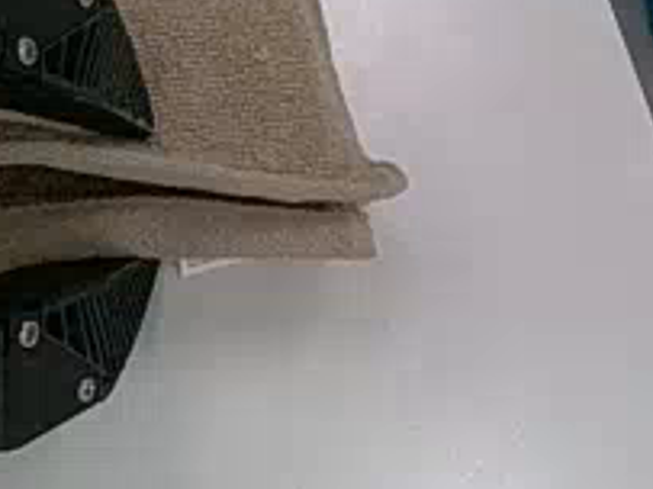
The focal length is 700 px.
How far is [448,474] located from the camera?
0.777 ft

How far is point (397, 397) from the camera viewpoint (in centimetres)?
23.9

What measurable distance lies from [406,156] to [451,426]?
10.2cm

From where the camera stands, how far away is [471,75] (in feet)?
0.97

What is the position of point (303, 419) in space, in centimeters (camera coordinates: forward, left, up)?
(22.5, 0.6, -5.5)

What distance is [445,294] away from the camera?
25.8cm

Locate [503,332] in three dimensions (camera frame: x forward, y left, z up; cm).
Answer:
(26.3, -6.7, -3.3)

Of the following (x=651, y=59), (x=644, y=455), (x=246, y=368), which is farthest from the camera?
(x=651, y=59)

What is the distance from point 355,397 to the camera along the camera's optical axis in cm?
23.4

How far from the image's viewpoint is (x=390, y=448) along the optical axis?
232 millimetres

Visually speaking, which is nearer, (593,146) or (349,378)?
(349,378)

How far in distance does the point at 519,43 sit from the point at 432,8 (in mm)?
47

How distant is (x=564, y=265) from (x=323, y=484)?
135 millimetres

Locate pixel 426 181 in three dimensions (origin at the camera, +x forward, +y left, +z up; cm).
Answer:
(27.1, -3.9, 2.5)

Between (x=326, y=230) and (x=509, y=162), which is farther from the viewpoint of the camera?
(x=509, y=162)

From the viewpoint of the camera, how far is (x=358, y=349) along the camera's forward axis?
0.24 m

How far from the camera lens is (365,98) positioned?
0.890ft

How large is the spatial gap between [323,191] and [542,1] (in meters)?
0.17

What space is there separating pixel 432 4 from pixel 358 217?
0.12 m

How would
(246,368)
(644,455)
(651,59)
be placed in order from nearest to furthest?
(246,368) → (644,455) → (651,59)

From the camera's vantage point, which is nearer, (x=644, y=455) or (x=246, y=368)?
(x=246, y=368)

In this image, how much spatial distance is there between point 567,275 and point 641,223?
2.28 inches

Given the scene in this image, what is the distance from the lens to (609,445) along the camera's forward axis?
267 mm
